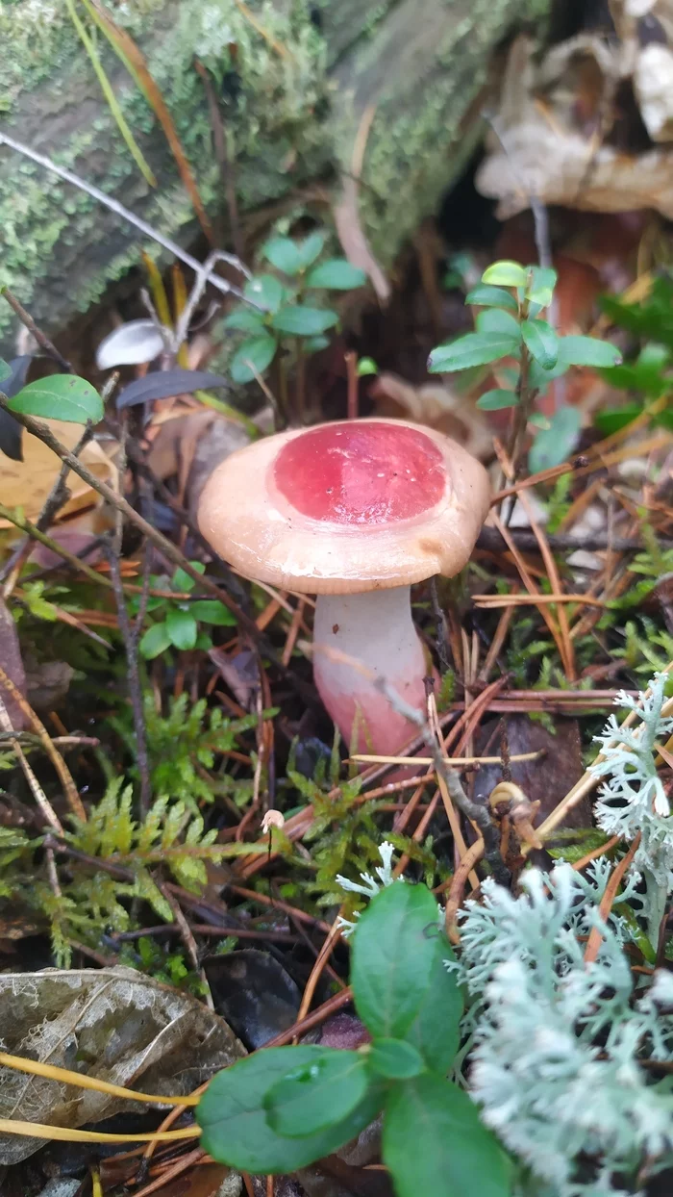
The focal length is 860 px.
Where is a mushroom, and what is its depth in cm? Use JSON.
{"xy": [352, 548], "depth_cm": 15.7}
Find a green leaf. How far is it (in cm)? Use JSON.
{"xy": [249, 1116], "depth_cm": 11.6}
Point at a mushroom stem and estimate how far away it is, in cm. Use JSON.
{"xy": [378, 655], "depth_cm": 19.5}
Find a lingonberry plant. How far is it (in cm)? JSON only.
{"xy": [526, 357], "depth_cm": 19.3}
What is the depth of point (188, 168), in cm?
23.0
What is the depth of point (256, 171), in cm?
24.5
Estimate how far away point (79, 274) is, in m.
0.218
